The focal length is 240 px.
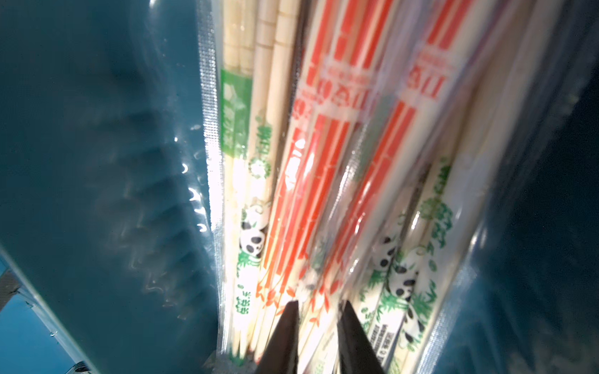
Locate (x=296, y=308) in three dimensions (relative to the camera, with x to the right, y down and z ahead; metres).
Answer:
(-0.001, 0.044, 0.092)

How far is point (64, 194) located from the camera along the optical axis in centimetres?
8.4

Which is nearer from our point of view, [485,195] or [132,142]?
[485,195]

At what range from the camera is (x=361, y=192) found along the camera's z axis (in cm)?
7.1

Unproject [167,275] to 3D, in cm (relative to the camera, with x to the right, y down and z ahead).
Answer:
(-6.8, 4.3, 12.7)

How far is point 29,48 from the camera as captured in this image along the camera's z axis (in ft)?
0.225

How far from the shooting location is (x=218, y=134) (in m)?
0.086

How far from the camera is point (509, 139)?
0.057m

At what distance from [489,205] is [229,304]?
0.119 meters

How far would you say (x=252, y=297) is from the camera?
0.114 metres

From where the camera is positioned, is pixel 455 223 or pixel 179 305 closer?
pixel 455 223

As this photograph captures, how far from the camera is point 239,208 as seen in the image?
0.091 m

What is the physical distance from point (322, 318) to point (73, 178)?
0.104 metres

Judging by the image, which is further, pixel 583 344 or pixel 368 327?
pixel 368 327

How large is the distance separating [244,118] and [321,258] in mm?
52

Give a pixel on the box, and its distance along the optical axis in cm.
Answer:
(83, 167), 8.7 cm

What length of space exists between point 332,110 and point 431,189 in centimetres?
3.5

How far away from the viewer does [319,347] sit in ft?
0.369
